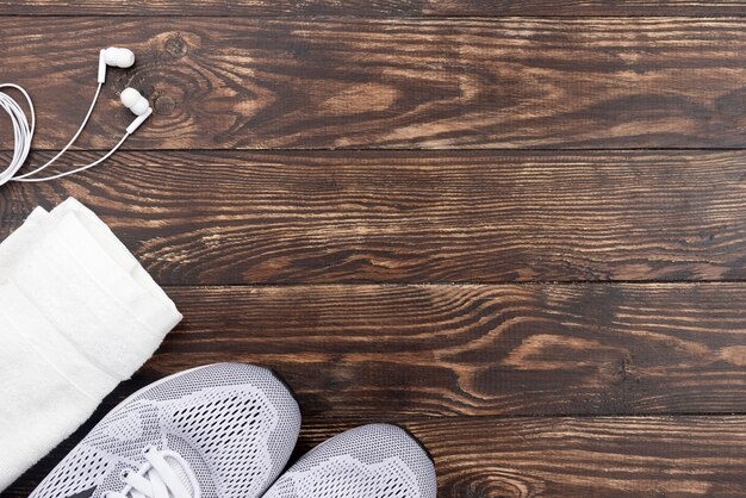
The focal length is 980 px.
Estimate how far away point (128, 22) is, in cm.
67.2
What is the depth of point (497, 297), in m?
0.68
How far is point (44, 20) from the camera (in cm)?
67.1
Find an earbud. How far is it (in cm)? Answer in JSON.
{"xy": [136, 107], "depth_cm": 66.0}
